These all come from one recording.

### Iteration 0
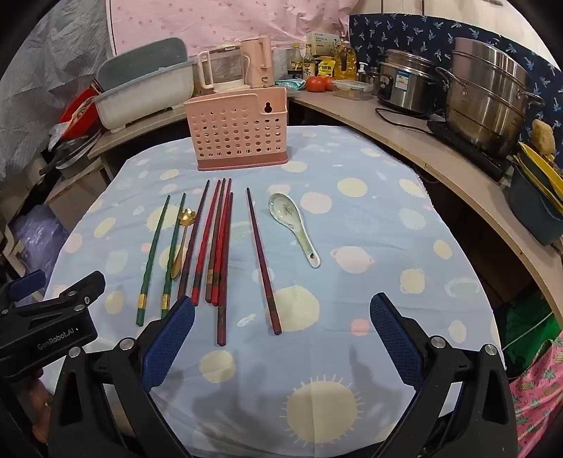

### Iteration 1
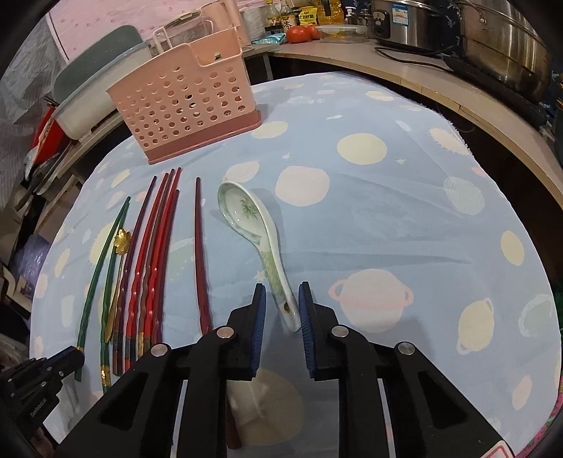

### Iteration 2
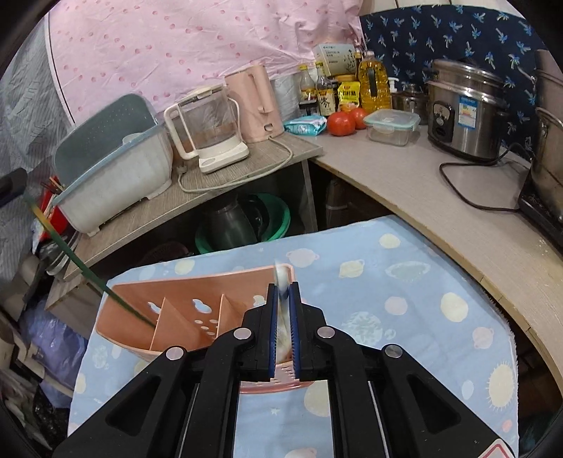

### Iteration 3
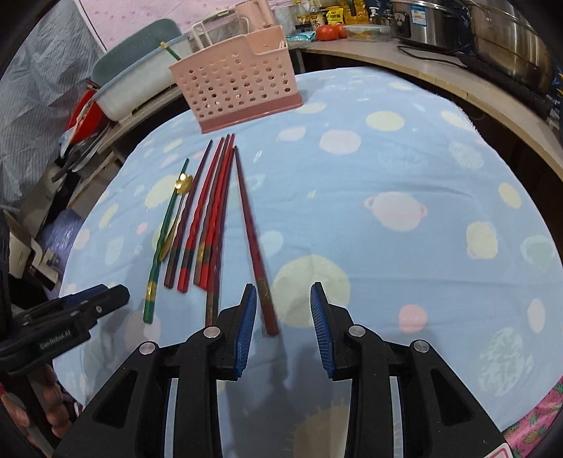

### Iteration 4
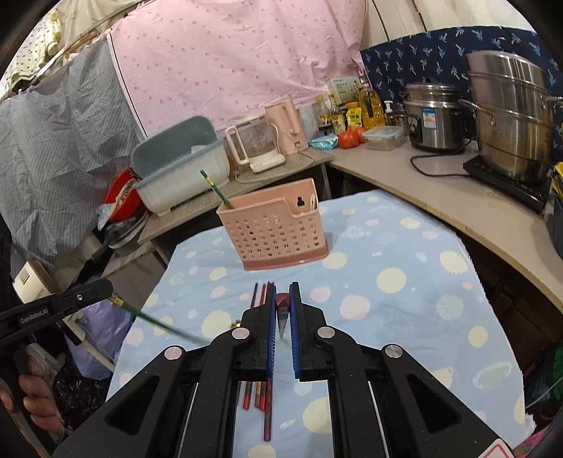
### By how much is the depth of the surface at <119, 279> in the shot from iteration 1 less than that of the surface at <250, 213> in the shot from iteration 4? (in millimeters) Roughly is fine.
215 mm.

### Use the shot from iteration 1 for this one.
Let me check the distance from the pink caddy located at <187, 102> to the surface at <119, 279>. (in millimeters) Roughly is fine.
219 mm.

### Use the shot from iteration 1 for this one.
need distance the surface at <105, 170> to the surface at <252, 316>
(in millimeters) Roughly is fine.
476 mm.

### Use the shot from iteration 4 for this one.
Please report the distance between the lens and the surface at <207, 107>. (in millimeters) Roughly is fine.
861 mm.

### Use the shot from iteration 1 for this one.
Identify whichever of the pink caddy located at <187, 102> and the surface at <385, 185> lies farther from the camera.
The pink caddy located at <187, 102>.

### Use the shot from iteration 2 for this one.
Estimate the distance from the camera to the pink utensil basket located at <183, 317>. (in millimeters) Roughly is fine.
194 mm.

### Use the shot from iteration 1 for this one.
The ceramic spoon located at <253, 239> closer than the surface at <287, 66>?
Yes.

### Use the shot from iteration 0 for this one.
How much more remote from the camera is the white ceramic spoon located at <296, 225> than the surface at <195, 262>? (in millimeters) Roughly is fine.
38 mm.

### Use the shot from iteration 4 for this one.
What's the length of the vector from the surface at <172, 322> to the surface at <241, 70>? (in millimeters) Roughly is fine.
1071 mm.

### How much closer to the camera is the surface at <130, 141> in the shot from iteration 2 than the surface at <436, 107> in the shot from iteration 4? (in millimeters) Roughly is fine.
109 mm.

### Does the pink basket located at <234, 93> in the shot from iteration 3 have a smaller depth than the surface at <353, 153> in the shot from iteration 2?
Yes.

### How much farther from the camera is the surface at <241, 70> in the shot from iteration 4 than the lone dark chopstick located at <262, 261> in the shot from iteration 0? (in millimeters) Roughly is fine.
565 mm.

